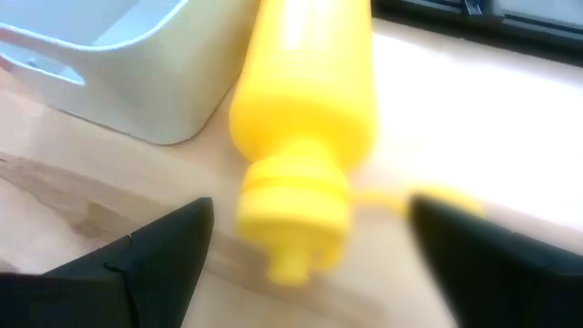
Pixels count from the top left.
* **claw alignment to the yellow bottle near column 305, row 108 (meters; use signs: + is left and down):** [0.00, -0.03]
